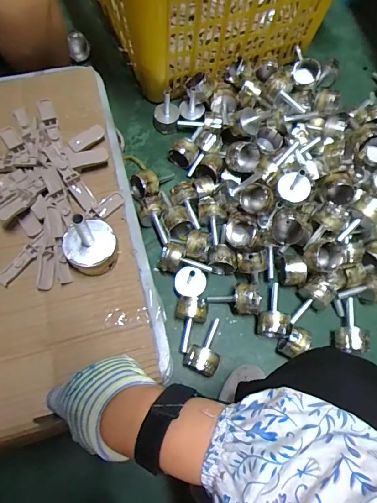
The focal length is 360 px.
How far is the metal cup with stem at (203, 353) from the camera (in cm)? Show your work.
Edges: (218, 318), (193, 370)
True size ≈ 11.3 cm
Size in the image = sqrt((218 - 193)^2 + (370 - 318)^2) = 58 px
Distance from the camera = focal length * true size / size in the image = 360 * 11.3 / 58 = 70.1 cm
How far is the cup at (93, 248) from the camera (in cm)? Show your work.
Edges: (91, 218), (91, 276)
True size ≈ 6.6 cm
Size in the image = 276 - 218 = 58 px
Distance from the camera = focal length * true size / size in the image = 360 * 6.6 / 58 = 41.0 cm
